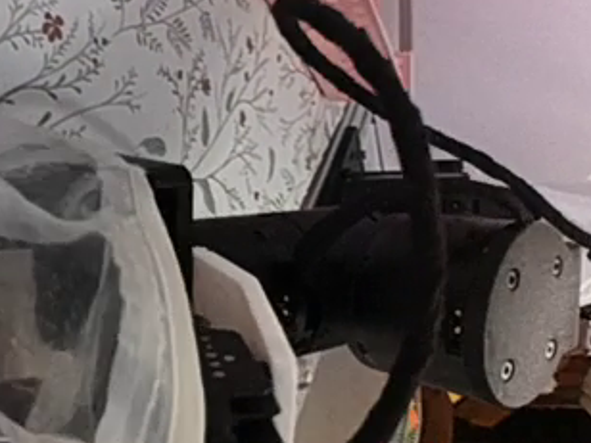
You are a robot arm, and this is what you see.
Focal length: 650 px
How far away does point (229,373) sit from the point where this was shot (inches)? ~4.8 inches
How far away does point (438,20) sit from the point where this was shot (inches)? ~28.9 inches
How far away does point (177,142) sit from the point where this was shot (inches)? ~14.0 inches
